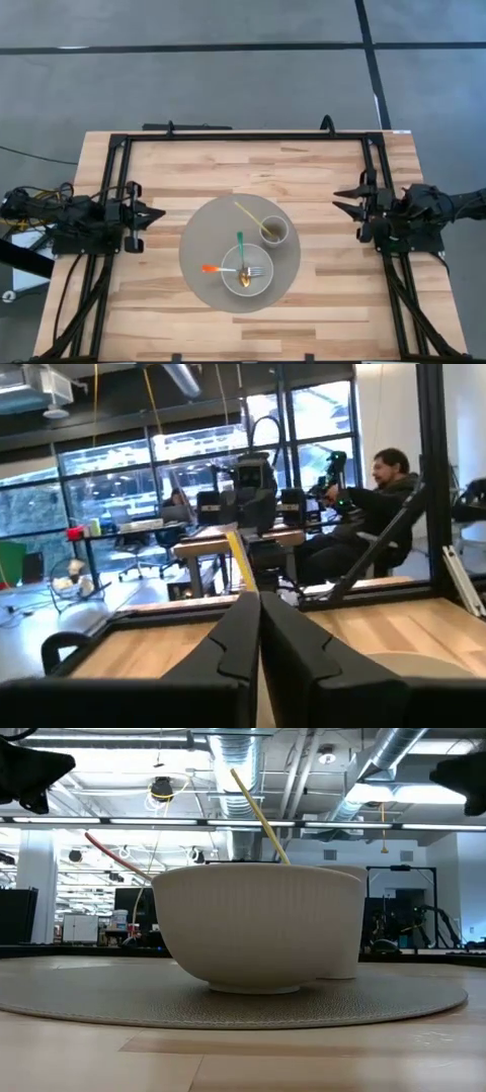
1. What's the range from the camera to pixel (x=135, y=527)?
~3.95 metres
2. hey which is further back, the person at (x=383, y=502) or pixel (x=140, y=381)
pixel (x=140, y=381)
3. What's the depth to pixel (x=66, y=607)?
~3.84 metres
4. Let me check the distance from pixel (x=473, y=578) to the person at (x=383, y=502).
~1.35 metres
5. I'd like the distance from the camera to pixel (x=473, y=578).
~0.77 metres
